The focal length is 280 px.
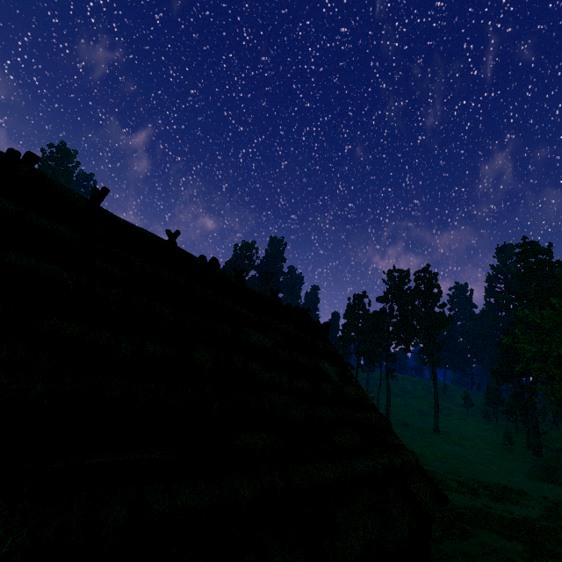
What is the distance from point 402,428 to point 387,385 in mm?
8989

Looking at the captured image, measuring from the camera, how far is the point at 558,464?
32562 mm

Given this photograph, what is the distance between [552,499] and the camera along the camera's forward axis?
25.0 meters

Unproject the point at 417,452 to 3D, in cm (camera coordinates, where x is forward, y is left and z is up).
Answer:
(3584, -1742, -2190)

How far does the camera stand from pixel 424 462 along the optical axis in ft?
105

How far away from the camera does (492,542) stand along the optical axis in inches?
469

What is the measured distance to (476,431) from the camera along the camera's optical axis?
206ft

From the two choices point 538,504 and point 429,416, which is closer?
point 538,504

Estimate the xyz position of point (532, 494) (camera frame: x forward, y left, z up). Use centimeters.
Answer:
(2545, -2279, -1937)

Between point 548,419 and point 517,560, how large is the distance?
317ft

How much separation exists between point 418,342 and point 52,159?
358ft

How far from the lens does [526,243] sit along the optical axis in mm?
59562

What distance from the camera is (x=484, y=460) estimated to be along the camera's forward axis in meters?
38.1

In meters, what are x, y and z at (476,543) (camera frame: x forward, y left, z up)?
(11.41, -7.93, -10.64)

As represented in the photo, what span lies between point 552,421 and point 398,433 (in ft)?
194

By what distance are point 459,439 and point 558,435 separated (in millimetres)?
26937

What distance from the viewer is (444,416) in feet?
245

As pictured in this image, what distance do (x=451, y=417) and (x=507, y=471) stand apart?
1741 inches

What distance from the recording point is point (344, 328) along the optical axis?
73.8 metres

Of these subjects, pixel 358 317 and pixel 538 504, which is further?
pixel 358 317
